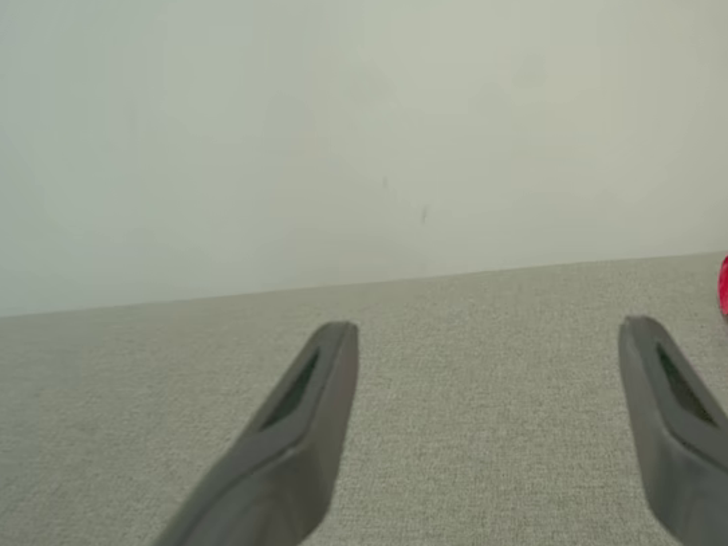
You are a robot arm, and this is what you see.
Q: Compare the depth of the spot at pixel 522,222 and the spot at pixel 617,12. Which is farther?
Options: the spot at pixel 617,12 | the spot at pixel 522,222
A: the spot at pixel 522,222
Q: Find the depth of the spot at pixel 491,325.
Options: 101.6 cm | 25.2 cm | 63.9 cm | 40.2 cm
A: 40.2 cm
Q: Looking from the camera, how much further away is the spot at pixel 467,39 than the spot at pixel 551,526?
Options: 51.0 cm | 110.9 cm | 34.6 cm | 75.3 cm
A: 34.6 cm
Q: Distance of the spot at pixel 392,490 from the lens?
Options: 28.5 cm | 16.2 cm | 9.2 cm | 50.2 cm
A: 28.5 cm
Q: I want to know how far the spot at pixel 145,14 is from the camera.
Options: 44.6 cm | 149.9 cm | 100.1 cm | 66.8 cm
A: 66.8 cm
Q: So how far is the spot at pixel 145,14 from the spot at pixel 551,526?
Options: 103.8 cm | 60.0 cm
A: 60.0 cm
